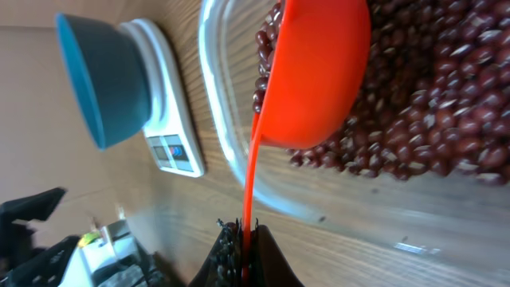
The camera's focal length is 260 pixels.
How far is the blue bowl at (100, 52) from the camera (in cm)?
28.5
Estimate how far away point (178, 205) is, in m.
0.479
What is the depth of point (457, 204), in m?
0.132
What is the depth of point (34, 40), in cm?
86.4
